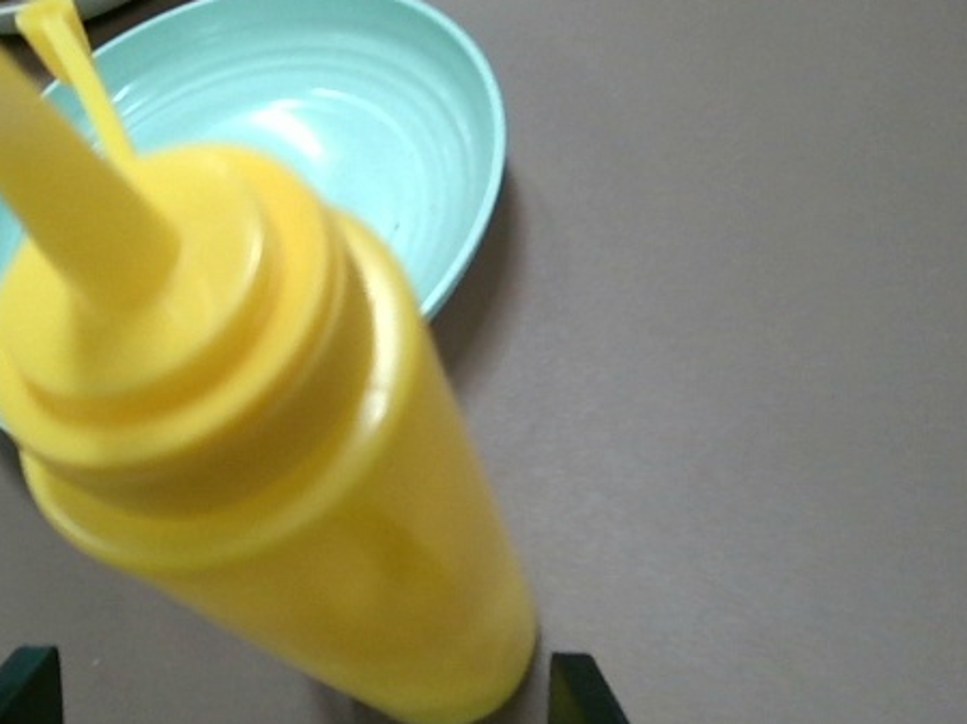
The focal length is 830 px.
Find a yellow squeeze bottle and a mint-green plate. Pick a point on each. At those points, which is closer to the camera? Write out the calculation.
Yellow squeeze bottle: pixel (222, 396), depth ≈ 7.4 cm
Mint-green plate: pixel (347, 80), depth ≈ 30.6 cm
Compare the depths: 7.4 < 30.6
Closer: yellow squeeze bottle
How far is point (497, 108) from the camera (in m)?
0.248
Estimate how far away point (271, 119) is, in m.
0.310
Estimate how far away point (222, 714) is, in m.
0.210
